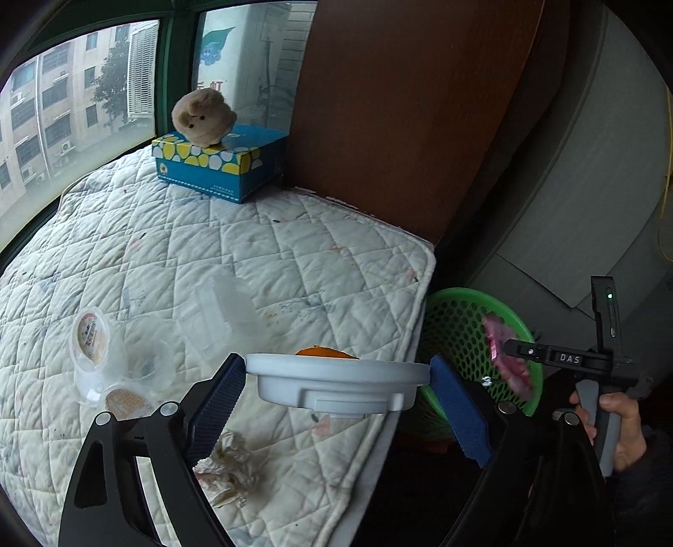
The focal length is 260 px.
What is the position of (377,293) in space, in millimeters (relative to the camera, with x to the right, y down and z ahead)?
(53, 9, 320)

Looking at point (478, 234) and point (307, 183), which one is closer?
point (307, 183)

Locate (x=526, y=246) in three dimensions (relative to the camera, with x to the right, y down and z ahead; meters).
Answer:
(0.505, -0.105, 0.543)

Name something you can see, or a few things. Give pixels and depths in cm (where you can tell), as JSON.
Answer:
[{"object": "wrapper", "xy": [505, 358], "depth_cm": 26.6}, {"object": "plush toy", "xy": [204, 116], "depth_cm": 26.3}, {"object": "basket", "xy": [454, 324], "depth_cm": 48.9}, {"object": "clear container", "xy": [223, 312]}, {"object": "white bowl", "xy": [328, 391], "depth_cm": 9.3}, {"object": "quilted mat", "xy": [253, 253], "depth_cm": 32.3}]

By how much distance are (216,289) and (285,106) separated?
1037 millimetres

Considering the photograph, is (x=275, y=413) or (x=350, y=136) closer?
(x=275, y=413)

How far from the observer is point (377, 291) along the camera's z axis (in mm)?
322

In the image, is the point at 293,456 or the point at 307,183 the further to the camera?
the point at 307,183

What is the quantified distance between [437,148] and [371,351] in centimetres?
28.9

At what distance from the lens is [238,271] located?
300 millimetres

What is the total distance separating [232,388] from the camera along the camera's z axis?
0.096 meters

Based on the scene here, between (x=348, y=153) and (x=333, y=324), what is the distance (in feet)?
0.874

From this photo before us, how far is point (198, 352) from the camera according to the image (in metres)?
0.225

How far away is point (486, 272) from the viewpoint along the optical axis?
654mm

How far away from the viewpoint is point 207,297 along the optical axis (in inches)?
8.89

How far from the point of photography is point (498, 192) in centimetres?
61.5

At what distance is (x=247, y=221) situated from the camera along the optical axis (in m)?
0.361

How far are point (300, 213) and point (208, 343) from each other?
251 millimetres
